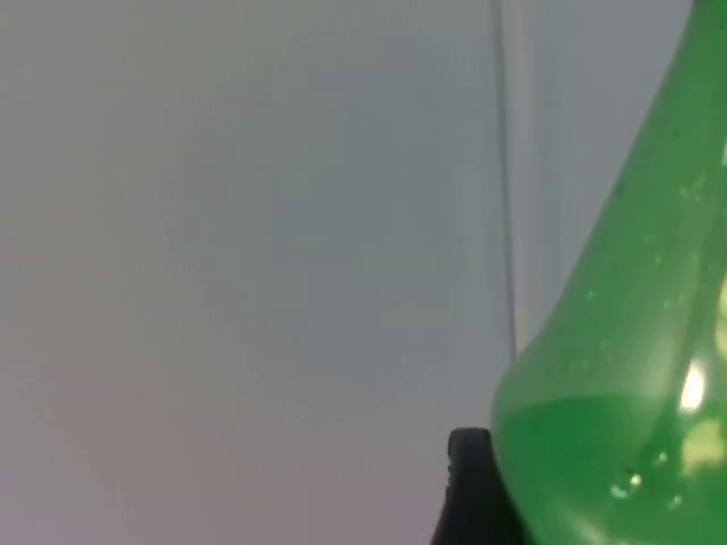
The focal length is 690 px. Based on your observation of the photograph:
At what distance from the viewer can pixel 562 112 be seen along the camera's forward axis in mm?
395

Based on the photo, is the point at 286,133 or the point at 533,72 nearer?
the point at 286,133

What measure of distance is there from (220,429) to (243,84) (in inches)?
7.04

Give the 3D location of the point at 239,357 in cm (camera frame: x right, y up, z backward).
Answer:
(-6.8, -3.8, -36.7)

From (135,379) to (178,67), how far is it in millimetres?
152

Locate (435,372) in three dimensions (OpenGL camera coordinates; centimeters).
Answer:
(4.1, -5.3, -41.7)

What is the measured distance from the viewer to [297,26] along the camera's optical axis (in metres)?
0.332

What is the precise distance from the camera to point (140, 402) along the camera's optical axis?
13.90 inches

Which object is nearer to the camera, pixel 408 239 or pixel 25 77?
pixel 25 77

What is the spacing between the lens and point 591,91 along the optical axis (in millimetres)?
397

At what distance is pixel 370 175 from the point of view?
14.38 inches

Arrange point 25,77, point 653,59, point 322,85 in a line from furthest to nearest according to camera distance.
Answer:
point 653,59 → point 322,85 → point 25,77

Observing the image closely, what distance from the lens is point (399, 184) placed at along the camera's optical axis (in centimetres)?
37.3

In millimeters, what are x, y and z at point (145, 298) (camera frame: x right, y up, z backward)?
(-108, -6, -341)

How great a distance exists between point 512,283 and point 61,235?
9.78 inches

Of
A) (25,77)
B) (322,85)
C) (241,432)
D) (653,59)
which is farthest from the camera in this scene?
(653,59)

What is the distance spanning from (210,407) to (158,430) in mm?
28

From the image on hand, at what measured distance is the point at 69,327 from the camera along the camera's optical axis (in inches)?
13.04

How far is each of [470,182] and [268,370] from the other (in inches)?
5.99

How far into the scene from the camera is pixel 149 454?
362 mm

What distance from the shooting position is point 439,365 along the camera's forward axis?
0.416 meters

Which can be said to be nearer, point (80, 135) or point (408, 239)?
point (80, 135)

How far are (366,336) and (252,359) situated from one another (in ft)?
0.214
